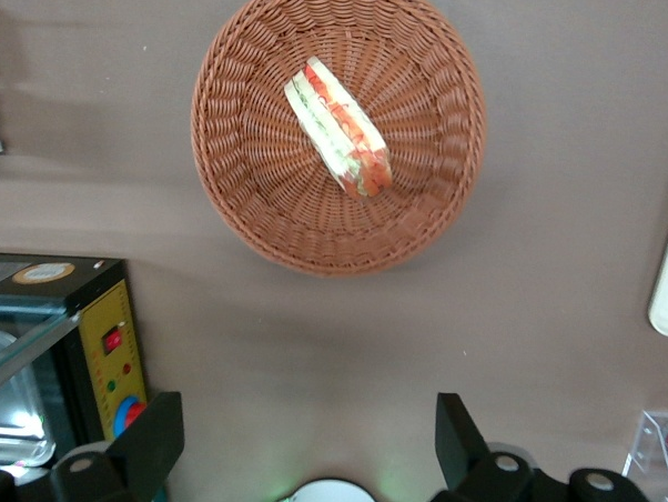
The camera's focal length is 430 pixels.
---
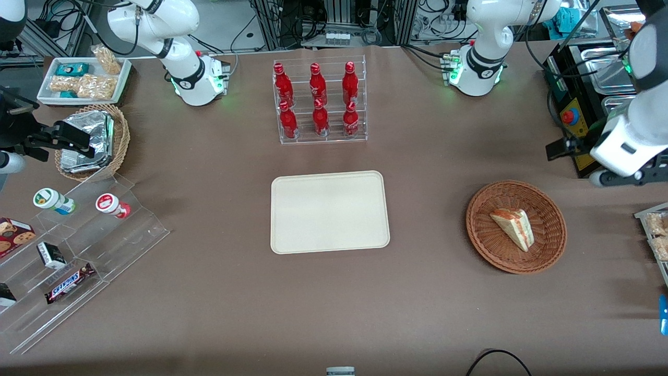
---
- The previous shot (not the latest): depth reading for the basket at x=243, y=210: 48.4 cm.
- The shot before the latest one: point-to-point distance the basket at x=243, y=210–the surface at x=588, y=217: 39.5 cm.
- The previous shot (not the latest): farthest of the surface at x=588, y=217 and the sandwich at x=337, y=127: The surface at x=588, y=217.
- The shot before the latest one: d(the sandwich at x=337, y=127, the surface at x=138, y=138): 26.4 cm.
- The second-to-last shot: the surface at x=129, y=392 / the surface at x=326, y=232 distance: 34.8 cm.
